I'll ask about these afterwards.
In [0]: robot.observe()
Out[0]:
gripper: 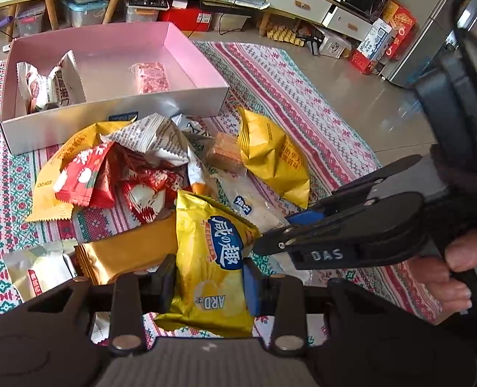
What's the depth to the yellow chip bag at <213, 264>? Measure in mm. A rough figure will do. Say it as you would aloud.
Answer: One hundred thirty-six millimetres
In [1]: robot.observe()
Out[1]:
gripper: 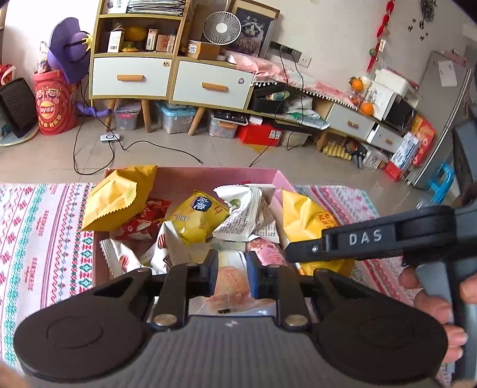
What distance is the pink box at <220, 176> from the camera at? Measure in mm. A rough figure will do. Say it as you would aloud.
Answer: Three hundred ten millimetres
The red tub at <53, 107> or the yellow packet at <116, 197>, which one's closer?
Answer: The yellow packet
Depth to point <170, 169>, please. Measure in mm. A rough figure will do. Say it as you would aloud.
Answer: Two hundred seventy-six millimetres
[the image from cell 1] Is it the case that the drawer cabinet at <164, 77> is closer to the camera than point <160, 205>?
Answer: No
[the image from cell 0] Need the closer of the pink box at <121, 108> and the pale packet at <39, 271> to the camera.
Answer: The pale packet
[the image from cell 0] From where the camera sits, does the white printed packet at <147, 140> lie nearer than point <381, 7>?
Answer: Yes
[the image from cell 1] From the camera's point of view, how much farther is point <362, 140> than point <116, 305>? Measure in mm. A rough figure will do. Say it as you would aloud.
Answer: One thousand three hundred sixty millimetres
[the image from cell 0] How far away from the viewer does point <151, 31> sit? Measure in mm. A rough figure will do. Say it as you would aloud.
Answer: Three hundred sixty-nine millimetres
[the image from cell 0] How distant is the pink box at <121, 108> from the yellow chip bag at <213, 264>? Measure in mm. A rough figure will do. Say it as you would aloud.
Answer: One hundred ninety-two millimetres
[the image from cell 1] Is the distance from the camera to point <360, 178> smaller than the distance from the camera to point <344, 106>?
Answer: No
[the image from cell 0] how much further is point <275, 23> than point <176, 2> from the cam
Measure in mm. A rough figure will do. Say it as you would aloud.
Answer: Four hundred twenty-six millimetres
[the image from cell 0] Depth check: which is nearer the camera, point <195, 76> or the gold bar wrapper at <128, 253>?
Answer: The gold bar wrapper at <128, 253>
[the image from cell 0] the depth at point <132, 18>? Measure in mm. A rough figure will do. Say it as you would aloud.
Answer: One thousand six millimetres
